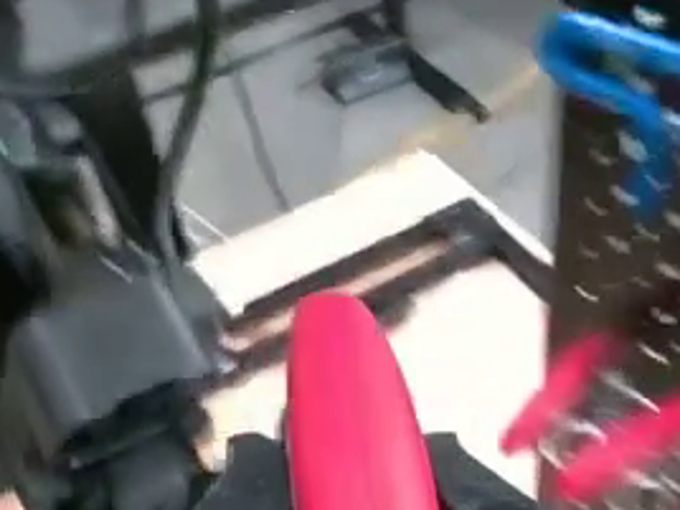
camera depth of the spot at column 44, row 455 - 23 centimeters
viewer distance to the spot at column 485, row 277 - 79 centimeters
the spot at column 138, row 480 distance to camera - 23 centimeters
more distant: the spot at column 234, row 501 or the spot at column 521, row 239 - the spot at column 521, row 239
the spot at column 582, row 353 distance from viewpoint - 36 centimeters
